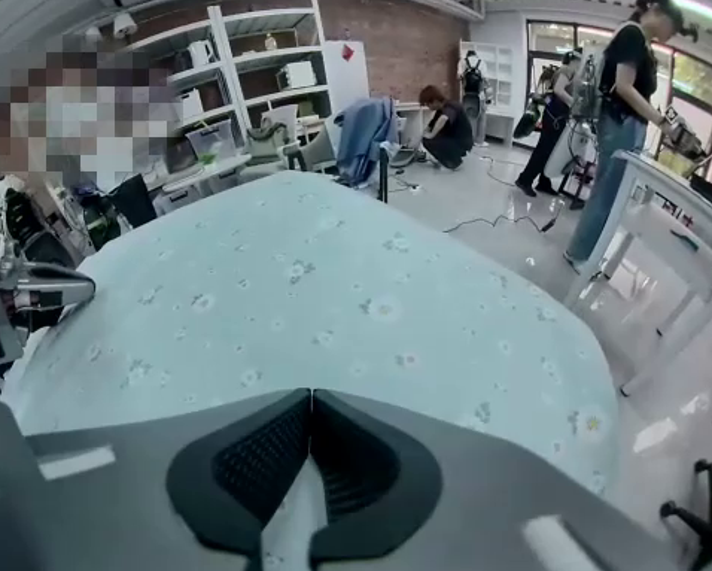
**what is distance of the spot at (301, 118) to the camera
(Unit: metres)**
About 2.07 m.

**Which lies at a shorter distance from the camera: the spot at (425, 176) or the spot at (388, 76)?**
The spot at (425, 176).

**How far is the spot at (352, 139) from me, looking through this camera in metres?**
About 0.93 m.

